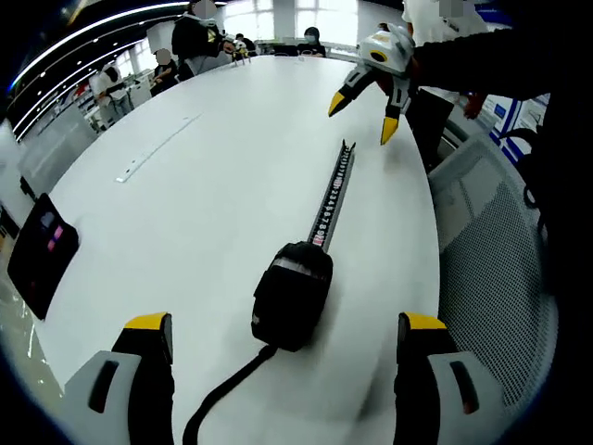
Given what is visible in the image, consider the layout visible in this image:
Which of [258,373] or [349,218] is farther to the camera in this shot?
[349,218]

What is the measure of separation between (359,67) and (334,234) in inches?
11.25

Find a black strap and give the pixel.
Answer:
[217,392]

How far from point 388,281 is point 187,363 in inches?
9.25

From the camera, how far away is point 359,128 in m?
0.402

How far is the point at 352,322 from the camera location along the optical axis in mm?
175

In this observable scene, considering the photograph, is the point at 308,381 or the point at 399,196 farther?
the point at 399,196

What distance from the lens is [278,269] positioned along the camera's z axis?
11.7cm

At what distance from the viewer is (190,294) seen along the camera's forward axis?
0.184 m

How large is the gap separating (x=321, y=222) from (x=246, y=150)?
0.665 feet

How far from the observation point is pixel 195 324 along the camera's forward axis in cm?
16.5

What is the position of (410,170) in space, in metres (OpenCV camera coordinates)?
(0.227, -0.109, 0.320)

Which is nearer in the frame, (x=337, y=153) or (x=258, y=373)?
(x=258, y=373)

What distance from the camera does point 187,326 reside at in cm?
16.3

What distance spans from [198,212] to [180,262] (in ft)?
0.249

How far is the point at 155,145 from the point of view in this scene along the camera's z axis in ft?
1.196

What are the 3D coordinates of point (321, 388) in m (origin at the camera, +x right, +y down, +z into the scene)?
(0.026, 0.151, 0.135)

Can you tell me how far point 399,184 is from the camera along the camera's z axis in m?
0.294
